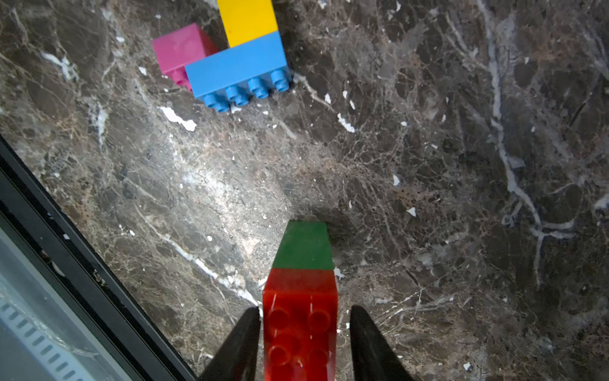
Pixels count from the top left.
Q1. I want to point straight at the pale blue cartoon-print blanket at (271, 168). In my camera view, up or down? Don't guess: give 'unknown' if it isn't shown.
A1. unknown

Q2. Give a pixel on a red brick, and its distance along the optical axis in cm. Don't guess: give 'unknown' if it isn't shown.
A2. (300, 290), 9 centimeters

